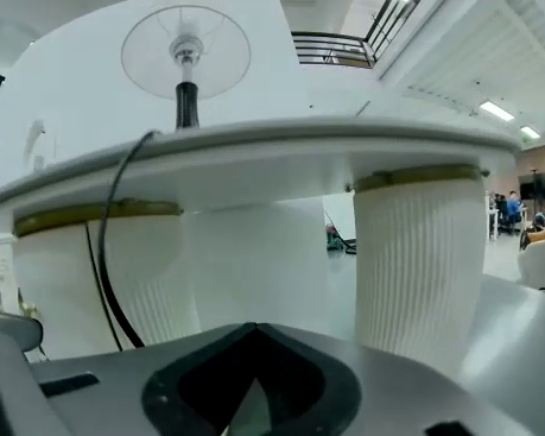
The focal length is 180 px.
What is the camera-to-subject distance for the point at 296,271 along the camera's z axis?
0.67 m

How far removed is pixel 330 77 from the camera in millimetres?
2311

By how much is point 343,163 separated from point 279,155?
0.09 meters

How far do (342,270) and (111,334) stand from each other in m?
2.61

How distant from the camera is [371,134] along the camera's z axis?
0.16 metres

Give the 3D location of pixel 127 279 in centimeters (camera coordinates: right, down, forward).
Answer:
(-22.5, 9.2, 21.6)

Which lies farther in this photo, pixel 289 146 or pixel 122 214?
pixel 122 214

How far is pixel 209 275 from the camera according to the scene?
65.0cm

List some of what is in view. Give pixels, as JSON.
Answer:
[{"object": "lamp", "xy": [185, 52]}]

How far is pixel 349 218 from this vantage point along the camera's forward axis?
3.46 metres

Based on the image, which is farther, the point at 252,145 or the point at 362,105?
the point at 362,105

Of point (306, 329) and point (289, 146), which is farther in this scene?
point (306, 329)

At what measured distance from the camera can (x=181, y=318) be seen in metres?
0.30

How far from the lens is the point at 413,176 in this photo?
0.24 m

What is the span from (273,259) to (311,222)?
200mm

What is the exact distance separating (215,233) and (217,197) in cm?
31.8

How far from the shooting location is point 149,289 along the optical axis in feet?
0.81

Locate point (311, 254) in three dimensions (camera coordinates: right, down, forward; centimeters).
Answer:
(15.2, 14.0, 67.5)
